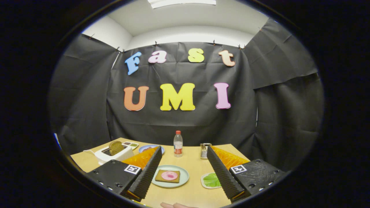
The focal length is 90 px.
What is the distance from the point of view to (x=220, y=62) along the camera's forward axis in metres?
0.959

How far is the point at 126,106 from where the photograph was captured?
2.892 feet

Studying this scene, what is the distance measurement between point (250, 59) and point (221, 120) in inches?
38.77

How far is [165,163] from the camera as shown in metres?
0.456

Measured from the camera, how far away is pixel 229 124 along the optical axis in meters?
0.912

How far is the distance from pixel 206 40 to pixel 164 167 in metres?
1.609

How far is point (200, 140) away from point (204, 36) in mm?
1585

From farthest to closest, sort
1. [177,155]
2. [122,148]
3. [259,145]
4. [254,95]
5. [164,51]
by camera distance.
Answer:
[164,51], [254,95], [259,145], [177,155], [122,148]

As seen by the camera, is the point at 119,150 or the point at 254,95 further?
the point at 254,95

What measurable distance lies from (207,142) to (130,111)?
91.8cm

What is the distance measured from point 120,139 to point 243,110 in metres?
1.371

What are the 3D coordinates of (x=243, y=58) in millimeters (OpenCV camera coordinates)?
(755, -737, 919)

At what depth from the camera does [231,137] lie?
89.1 cm

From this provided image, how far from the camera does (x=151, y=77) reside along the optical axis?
93.4 cm

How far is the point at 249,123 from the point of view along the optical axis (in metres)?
0.864

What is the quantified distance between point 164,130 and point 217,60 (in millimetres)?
1092

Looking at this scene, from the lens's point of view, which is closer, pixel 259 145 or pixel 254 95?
pixel 259 145

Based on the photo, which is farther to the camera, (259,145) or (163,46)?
(163,46)

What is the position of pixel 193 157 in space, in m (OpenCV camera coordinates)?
(0.037, 0.414, 0.556)

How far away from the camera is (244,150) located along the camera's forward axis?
837mm

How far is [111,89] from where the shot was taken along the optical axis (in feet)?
2.731

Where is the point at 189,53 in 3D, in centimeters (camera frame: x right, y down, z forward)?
(2.3, -72.4, 95.8)

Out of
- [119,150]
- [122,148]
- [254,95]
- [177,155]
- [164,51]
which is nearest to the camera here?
[119,150]
